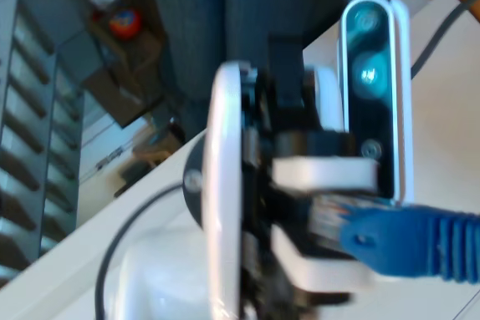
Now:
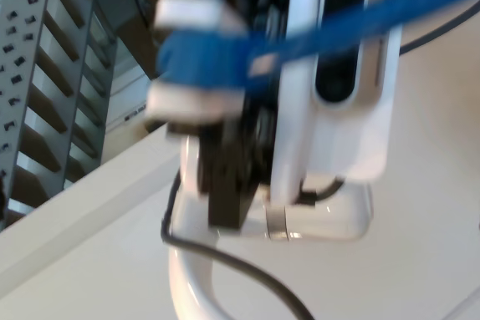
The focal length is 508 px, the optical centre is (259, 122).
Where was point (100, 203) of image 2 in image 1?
[82, 265]
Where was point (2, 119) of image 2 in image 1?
out of view
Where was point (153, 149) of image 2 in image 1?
[131, 205]
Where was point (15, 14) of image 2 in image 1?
out of view
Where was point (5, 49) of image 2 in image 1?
out of view
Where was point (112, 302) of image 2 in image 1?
out of view
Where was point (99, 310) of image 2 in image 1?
out of view
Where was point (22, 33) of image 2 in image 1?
out of view
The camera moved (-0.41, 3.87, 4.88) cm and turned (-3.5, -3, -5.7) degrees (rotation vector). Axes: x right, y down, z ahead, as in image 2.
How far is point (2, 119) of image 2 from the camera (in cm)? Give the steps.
Match in image 1: out of view, so can't triangulate
Estimated depth ≈ 301.6 cm
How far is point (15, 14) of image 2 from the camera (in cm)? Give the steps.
Match in image 1: out of view, so can't triangulate
Estimated depth ≈ 318.6 cm
